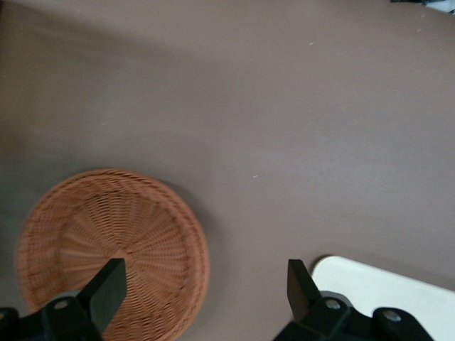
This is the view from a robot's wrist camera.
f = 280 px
1. What lateral offset do the fingertips have to make up to be aligned with the basket at 107,227?
left: 18.5 cm
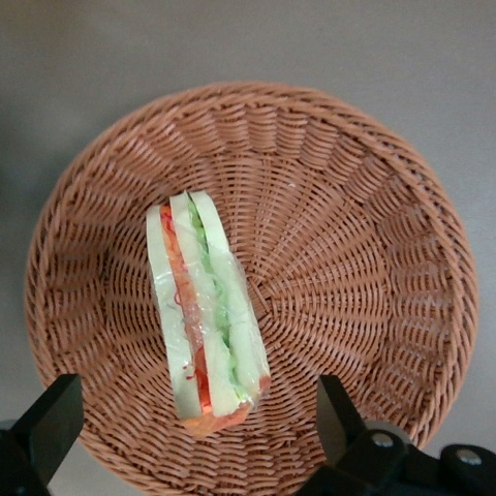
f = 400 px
2. What lateral offset do the fingertips have to make up to be aligned with the reddish-brown wicker basket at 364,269?
right: 10.7 cm
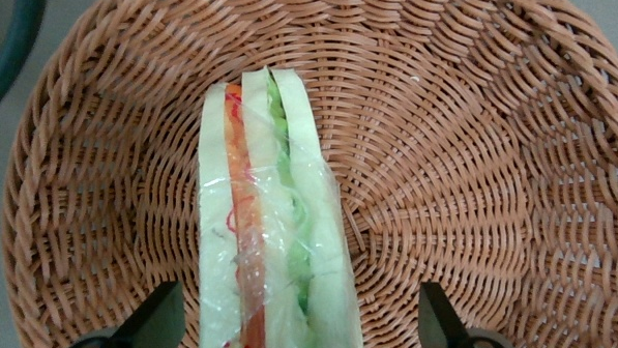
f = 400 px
3. What lateral offset do the fingertips have to make up to be aligned with the basket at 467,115?
right: 8.1 cm
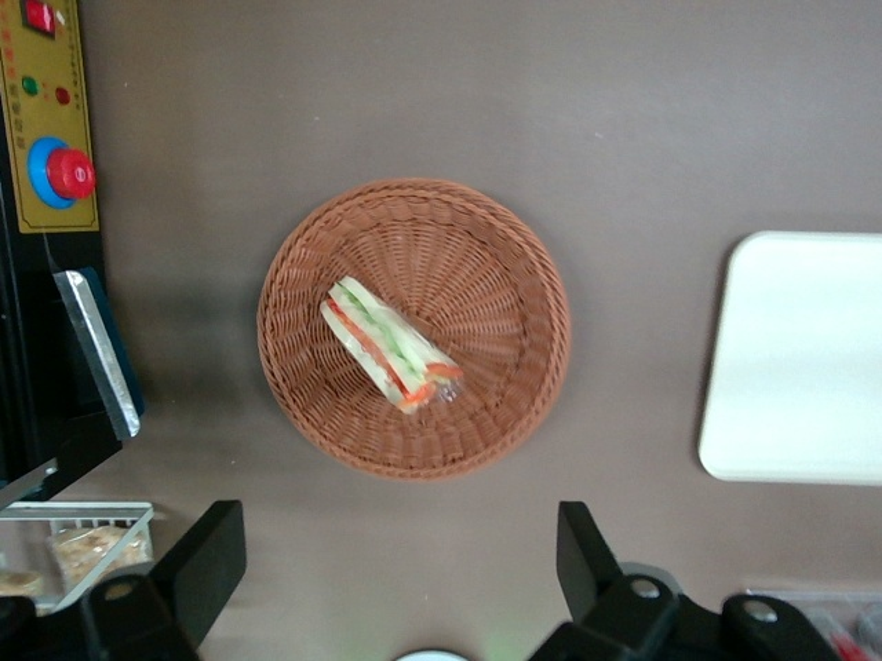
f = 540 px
4. What lateral offset do the fingertips have to make up to be aligned with the sandwich?
left: 3.3 cm
